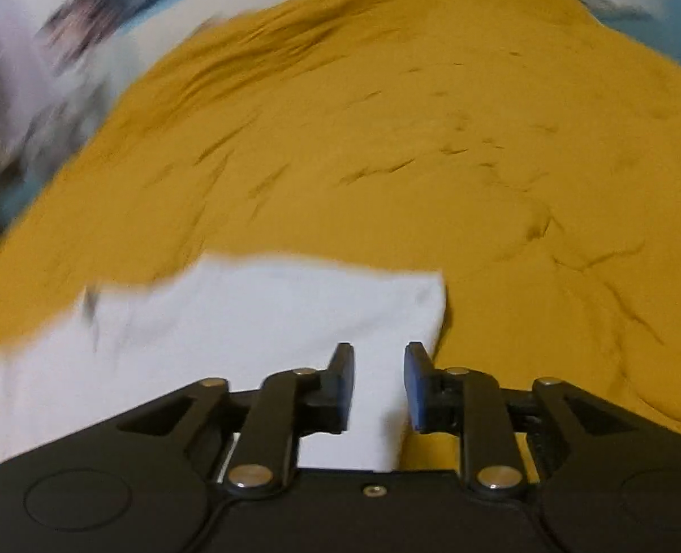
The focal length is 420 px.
At what distance from the camera does point <238, 28> appear? Use a full sentence. Answer: Point <238, 28> sits 115.7 centimetres from the camera.
Which is the far one, point <240, 281> or point <638, 225>? Use a full sentence. Answer: Of the pair point <240, 281> and point <638, 225>, the one farther out is point <240, 281>.
Which is at a greater distance from the camera, point <672, 232> or point <660, 18>? Use a full sentence. Answer: Seen from the camera, of point <672, 232> and point <660, 18> the further one is point <660, 18>.
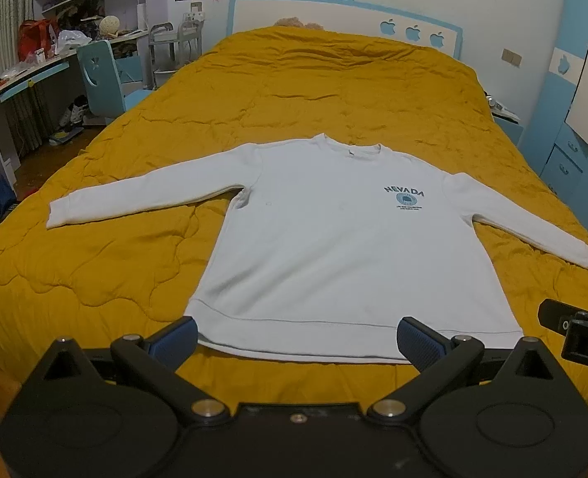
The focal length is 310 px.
At what distance from the camera does point <127, 61> appear? Use a full sentence. Answer: Point <127, 61> sits 154.4 centimetres from the camera.
Which is the far one, point <219, 313> or point <382, 42>? Use a full sentence. Answer: Of the pair point <219, 313> and point <382, 42>, the one farther out is point <382, 42>.
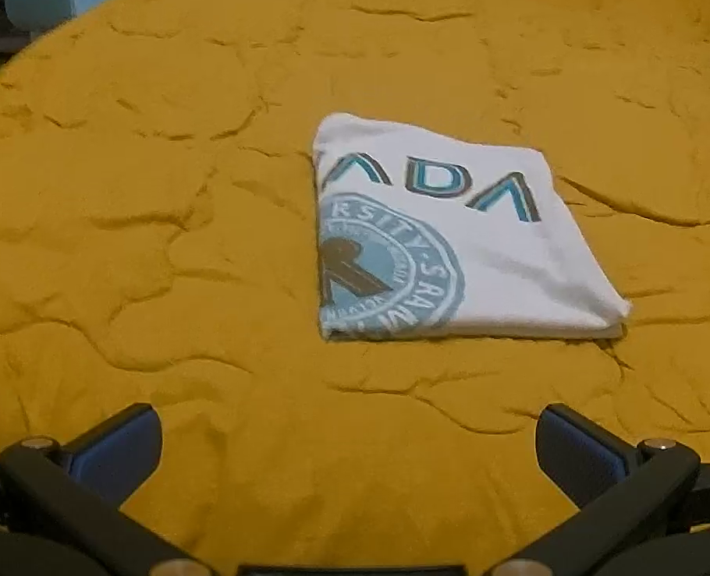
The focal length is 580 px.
At what distance from the camera does point <216, 14> appear? Use a full sentence. Answer: Point <216, 14> sits 92.8 centimetres from the camera.
Which is the far one, point <552, 49> or point <310, 467>? Use a full sentence. Answer: Of the pair point <552, 49> and point <310, 467>, the one farther out is point <552, 49>.
